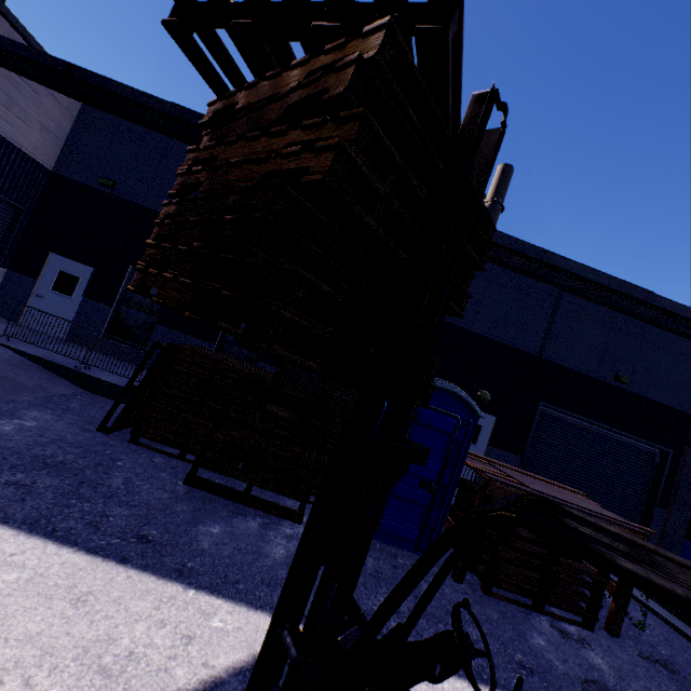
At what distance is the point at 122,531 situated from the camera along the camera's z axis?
387 centimetres

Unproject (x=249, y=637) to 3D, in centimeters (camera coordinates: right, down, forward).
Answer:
(-86, 263, 311)

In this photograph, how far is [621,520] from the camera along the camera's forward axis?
5.68m

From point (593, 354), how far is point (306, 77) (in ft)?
44.9

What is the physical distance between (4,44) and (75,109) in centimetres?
757

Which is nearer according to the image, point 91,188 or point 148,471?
point 148,471

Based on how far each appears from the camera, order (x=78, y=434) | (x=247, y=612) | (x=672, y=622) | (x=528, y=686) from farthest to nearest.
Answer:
(x=672, y=622) → (x=78, y=434) → (x=528, y=686) → (x=247, y=612)

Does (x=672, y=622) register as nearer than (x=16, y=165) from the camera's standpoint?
Yes

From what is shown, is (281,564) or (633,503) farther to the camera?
(633,503)

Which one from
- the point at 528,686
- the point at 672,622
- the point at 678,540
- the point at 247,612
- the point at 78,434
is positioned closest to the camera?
the point at 247,612

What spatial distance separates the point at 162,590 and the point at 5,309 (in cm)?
1242

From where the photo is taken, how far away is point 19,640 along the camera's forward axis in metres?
2.41

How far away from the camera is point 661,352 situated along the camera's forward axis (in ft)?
40.6

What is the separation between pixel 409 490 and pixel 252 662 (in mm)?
3578

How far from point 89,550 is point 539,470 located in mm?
12961

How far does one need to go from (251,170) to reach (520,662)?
5932 millimetres

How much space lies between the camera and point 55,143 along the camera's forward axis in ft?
36.5

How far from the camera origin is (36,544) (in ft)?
10.7

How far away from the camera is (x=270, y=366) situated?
451 inches

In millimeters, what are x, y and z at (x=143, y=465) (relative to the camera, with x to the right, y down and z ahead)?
(-3257, 1937, 5559)

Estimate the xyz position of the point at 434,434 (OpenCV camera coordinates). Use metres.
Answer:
(1.56, 1.56, 6.05)

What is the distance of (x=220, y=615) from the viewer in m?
3.23

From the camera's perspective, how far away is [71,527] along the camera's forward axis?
12.0 ft
